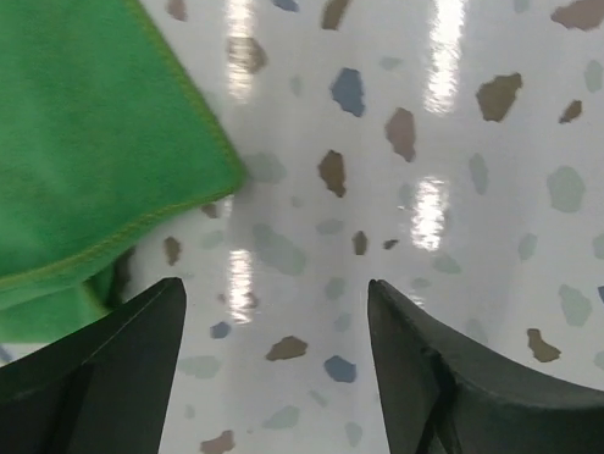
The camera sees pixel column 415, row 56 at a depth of 17.6 cm.
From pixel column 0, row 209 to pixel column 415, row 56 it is 18.2 cm.
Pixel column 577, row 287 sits 19.9 cm from the camera.
